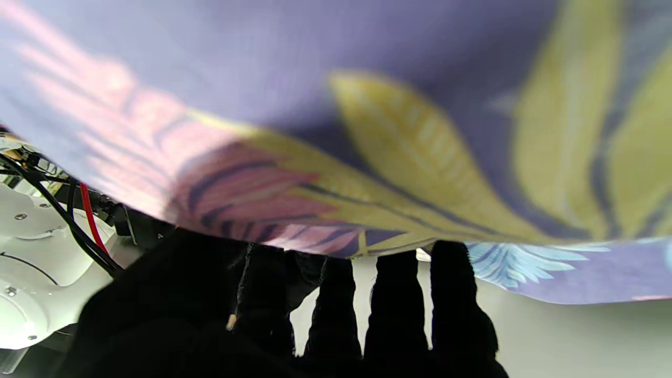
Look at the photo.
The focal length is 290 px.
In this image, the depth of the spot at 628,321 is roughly 0.352m.
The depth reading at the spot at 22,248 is 0.208m.
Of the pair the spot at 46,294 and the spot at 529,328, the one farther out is the spot at 529,328.
